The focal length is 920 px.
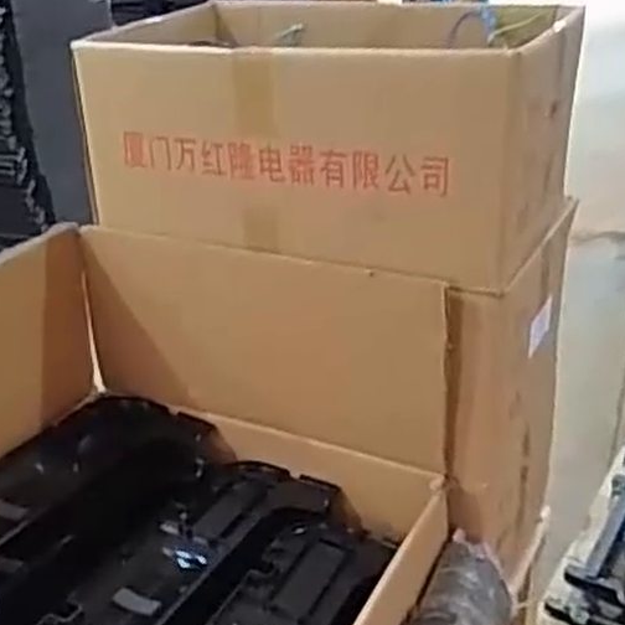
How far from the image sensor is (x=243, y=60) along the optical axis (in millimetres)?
1029

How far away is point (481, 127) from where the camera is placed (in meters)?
0.96

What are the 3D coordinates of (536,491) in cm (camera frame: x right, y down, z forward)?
(33.1, 26.6, 140.2)

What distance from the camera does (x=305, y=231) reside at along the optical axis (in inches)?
42.71

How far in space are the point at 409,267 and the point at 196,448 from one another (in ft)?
1.33

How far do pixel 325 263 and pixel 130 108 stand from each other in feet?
1.00

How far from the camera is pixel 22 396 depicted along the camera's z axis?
3.849ft

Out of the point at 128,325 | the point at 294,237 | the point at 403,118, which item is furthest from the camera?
the point at 128,325

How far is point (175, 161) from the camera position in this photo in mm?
1123

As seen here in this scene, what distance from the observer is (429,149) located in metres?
0.99

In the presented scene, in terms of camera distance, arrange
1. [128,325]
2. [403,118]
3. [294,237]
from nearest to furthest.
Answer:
[403,118] → [294,237] → [128,325]

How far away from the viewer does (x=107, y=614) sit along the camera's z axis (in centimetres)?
98.9

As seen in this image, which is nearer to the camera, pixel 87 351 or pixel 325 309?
pixel 325 309

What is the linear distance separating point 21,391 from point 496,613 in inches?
25.10

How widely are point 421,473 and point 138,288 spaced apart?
1.457 feet

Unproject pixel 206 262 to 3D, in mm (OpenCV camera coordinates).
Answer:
(-136, -64, 1176)

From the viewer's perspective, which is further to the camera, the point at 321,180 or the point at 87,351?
the point at 87,351

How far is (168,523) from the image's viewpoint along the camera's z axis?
3.820ft

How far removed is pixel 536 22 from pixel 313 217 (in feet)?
1.39

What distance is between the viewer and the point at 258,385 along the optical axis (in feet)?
4.03

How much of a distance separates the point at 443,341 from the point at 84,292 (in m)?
0.51

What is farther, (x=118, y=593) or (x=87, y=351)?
(x=87, y=351)

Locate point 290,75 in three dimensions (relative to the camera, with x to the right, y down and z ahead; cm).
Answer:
(-2.4, -26.0, 101.8)
